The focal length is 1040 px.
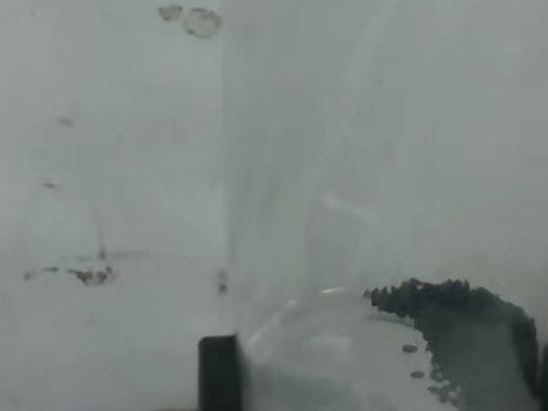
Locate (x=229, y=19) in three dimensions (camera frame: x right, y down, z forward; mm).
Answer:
(-14, -57, 320)

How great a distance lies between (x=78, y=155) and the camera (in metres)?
0.29

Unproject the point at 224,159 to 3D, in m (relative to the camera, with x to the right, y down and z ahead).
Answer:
(-0.014, -0.013, 0.289)

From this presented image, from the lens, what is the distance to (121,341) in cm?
25.2

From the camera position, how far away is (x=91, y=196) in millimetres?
279

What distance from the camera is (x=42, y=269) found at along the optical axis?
264 millimetres

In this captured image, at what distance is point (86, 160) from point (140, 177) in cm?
1.6

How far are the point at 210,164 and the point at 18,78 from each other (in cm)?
6.6

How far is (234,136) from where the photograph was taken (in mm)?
293

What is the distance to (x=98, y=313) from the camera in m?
0.26

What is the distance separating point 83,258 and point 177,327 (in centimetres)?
3.2

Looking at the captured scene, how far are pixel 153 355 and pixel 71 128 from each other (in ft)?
0.26

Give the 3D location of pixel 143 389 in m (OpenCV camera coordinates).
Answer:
(-0.031, 0.044, 0.245)

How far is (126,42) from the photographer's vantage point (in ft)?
1.03

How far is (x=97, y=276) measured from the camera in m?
0.26

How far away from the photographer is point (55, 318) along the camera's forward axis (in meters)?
0.26

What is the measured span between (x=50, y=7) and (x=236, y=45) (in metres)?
0.06
